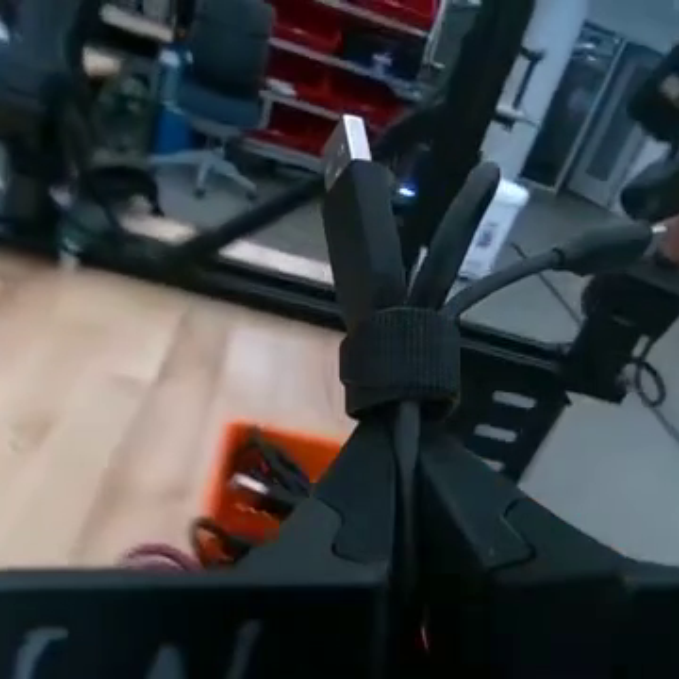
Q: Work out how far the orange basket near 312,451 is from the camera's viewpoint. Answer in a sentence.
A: The distance from the camera to the orange basket near 312,451 is 32.4 centimetres.
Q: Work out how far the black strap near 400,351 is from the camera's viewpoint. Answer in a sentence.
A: The distance from the camera to the black strap near 400,351 is 10.5 centimetres.
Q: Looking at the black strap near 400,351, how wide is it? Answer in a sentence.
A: To fit around the black strap near 400,351, the fingers should spread 2.1 centimetres.
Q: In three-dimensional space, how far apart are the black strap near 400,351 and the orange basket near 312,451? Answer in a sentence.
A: The actual distance between the black strap near 400,351 and the orange basket near 312,451 is close to 22.7 centimetres.
